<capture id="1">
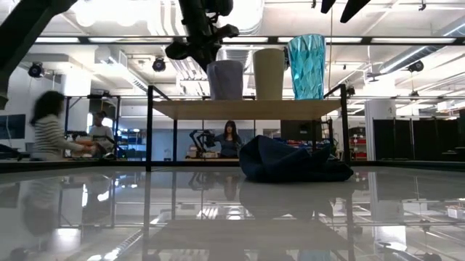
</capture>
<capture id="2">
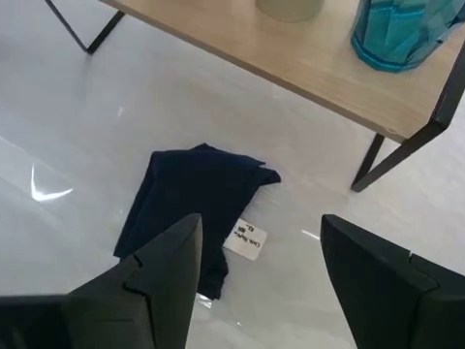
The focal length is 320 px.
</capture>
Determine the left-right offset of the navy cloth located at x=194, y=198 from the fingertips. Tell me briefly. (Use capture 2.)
Looks like 5.8 centimetres left.
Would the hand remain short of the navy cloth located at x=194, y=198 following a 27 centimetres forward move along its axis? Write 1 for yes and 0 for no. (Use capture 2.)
0
